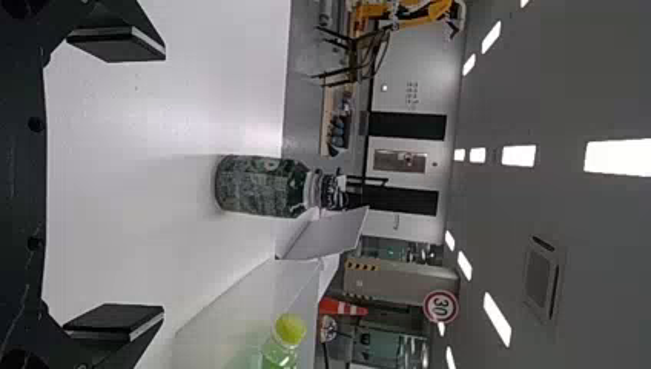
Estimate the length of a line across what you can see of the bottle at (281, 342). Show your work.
Physical size ~ 2.8 cm
Opposite edges: (269, 339), (297, 347)
Size in the image = sqrt((297 - 269)**2 + (347 - 339)**2) = 29 px
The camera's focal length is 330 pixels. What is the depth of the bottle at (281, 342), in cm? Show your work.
Distance from the camera = focal length * physical size / size in the image = 330 * 2.8 / 29 = 31.9 cm
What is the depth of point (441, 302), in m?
4.685
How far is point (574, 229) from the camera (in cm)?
316.1
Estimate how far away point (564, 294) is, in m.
3.251
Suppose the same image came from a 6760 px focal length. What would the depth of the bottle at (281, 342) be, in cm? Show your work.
Distance from the camera = focal length * physical size / size in the image = 6760 * 2.8 / 29 = 652.7 cm
